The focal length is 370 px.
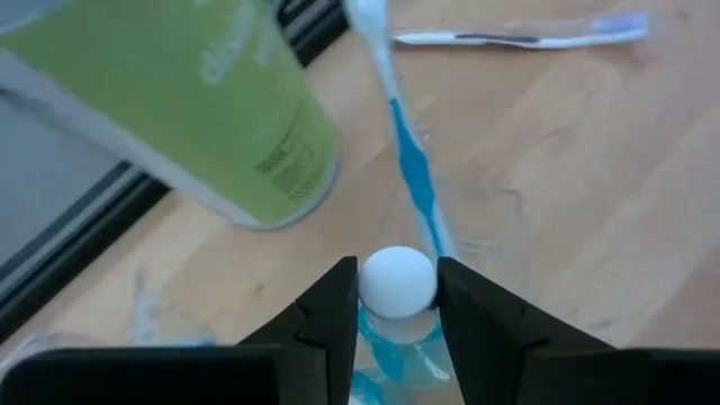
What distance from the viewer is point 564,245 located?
216 millimetres

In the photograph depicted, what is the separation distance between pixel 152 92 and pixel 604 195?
0.24 m

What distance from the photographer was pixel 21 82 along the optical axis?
0.392ft

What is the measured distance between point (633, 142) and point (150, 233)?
13.89 inches

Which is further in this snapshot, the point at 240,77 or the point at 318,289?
the point at 240,77

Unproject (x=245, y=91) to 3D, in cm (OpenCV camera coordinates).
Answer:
(-5.1, -5.0, 15.9)

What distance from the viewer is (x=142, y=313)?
0.27 meters

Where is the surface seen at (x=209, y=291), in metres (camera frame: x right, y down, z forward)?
(-0.109, 0.061, 0.259)

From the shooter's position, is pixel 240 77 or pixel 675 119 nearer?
pixel 240 77

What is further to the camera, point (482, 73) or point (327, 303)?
point (482, 73)

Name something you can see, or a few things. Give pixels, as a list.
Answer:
- leaning toothbrush (411, 169)

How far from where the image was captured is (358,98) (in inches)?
11.44

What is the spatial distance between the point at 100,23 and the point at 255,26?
0.201 ft

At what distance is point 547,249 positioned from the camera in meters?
0.22

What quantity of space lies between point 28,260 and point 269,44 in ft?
0.91

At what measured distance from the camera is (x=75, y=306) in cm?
28.1

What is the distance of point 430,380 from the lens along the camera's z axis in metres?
0.20

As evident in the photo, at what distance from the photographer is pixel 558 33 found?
0.867 ft
